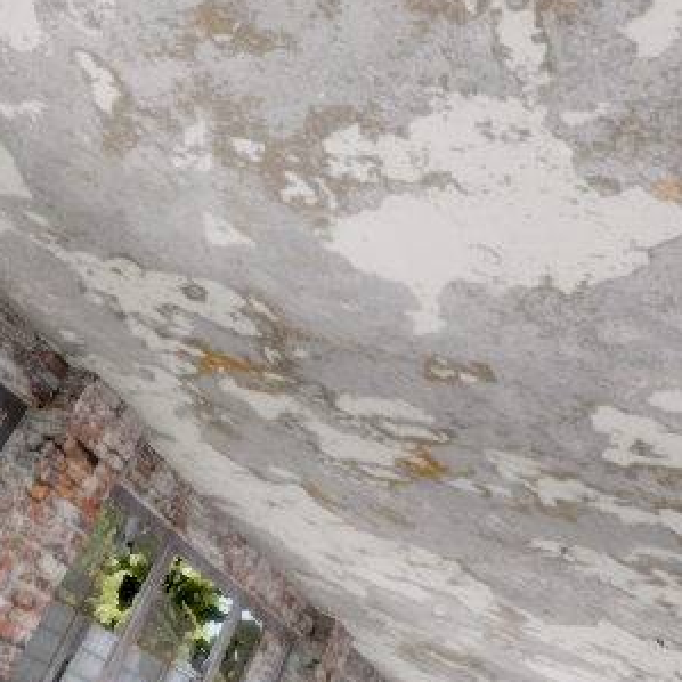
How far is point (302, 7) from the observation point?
1.44 m

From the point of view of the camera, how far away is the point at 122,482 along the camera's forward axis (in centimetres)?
454

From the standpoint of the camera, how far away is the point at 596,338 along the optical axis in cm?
204

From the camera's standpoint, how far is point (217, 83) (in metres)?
1.69

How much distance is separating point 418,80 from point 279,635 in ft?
21.2

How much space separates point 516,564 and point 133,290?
2.32m

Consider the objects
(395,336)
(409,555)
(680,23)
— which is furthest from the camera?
(409,555)

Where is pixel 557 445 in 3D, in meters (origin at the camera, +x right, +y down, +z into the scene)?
(0.69, 0.34, 2.61)

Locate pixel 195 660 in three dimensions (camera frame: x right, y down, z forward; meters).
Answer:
(-9.06, 19.22, 43.85)

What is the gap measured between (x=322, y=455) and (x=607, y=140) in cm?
236

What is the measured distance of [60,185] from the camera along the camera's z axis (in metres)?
2.33

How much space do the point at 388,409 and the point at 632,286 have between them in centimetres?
122

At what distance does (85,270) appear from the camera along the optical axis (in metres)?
2.82

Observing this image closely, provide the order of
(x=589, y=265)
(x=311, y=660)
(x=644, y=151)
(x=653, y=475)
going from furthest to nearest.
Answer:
(x=311, y=660)
(x=653, y=475)
(x=589, y=265)
(x=644, y=151)

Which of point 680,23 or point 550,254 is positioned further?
point 550,254

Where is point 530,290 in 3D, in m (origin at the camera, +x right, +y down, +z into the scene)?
(0.46, -0.13, 1.96)

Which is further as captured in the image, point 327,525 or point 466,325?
point 327,525

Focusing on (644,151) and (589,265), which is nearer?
(644,151)

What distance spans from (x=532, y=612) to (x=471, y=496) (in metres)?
1.49

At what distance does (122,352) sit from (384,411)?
1.36 metres

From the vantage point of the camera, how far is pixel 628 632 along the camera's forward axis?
403 cm

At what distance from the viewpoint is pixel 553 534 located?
330 cm

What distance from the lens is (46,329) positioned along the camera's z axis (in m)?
3.59
